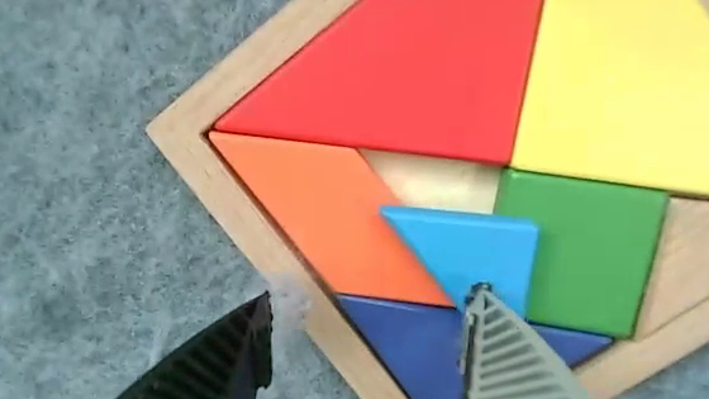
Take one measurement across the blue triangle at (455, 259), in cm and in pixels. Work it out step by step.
Physical size ≈ 2.0 cm
Edge pixels: (452, 298), (460, 212)
Apparent size = √((460 − 452)² + (298 − 212)²) = 86 px
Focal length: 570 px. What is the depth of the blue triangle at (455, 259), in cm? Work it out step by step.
Depth = focal length × physical size ÷ apparent size = 570 × 2.0 ÷ 86 = 13.3 cm
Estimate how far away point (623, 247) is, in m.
0.130
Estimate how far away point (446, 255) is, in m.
0.131
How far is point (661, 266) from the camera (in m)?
0.131
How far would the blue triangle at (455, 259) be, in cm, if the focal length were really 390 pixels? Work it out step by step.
Depth = focal length × physical size ÷ apparent size = 390 × 2.0 ÷ 86 = 9.1 cm
